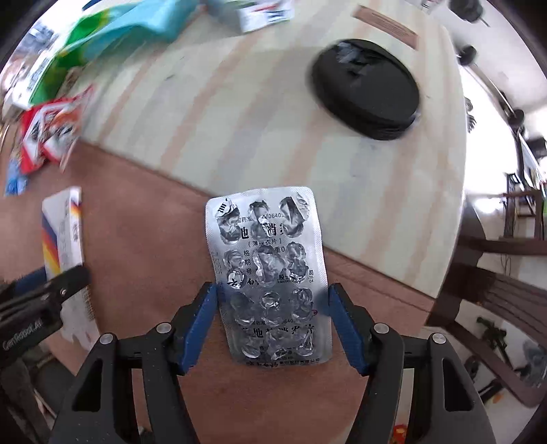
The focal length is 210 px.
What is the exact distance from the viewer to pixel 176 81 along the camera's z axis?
133 mm

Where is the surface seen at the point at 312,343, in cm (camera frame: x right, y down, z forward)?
(2.5, 6.7, 11.2)

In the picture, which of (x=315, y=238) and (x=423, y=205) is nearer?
(x=315, y=238)

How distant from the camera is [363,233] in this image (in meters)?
0.147

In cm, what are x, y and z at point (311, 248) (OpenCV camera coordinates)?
(2.3, 1.0, 11.4)

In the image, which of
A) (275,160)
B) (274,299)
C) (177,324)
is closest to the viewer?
(177,324)

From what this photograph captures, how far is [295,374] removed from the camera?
0.471 feet

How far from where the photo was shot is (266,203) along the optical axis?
0.374 ft

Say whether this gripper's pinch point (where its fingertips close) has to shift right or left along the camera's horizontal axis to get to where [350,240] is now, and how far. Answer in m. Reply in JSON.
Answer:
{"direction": "right", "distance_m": 0.057}

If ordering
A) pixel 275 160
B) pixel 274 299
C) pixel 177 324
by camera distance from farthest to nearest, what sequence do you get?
pixel 275 160
pixel 274 299
pixel 177 324

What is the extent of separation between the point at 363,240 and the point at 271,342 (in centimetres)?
9.6

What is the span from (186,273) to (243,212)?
0.066 m

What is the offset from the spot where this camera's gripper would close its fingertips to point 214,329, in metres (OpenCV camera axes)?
(-0.041, 0.035, 0.011)

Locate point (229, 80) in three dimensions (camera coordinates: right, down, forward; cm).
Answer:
(-3.1, -11.6, 13.2)

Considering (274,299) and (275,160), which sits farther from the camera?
(275,160)

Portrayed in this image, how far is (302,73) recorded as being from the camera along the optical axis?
13.6 centimetres

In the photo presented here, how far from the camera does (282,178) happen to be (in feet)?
0.470

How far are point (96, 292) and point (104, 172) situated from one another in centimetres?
11.0

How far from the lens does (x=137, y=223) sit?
142 mm

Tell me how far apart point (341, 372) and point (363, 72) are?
24.8 cm

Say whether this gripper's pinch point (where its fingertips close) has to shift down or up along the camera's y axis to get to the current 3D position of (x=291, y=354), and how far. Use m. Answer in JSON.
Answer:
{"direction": "down", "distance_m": 0.037}

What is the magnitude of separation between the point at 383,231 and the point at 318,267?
0.236 feet

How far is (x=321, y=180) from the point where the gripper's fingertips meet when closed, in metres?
0.082

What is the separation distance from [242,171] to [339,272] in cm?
10.0

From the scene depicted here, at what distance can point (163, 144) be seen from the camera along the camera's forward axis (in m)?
0.140

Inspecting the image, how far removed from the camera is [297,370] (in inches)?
5.65

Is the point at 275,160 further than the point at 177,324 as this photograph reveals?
Yes
